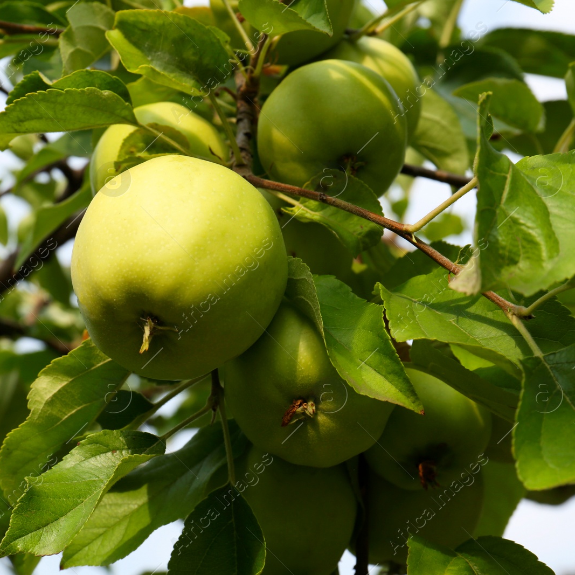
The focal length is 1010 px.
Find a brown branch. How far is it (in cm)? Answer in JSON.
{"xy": [376, 221], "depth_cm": 34.3}
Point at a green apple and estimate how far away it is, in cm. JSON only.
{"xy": [177, 267], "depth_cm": 31.7}
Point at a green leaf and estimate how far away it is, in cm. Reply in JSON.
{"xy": [472, 321], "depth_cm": 33.3}
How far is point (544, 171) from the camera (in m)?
0.315
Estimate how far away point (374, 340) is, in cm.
32.2
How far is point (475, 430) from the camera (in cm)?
38.1
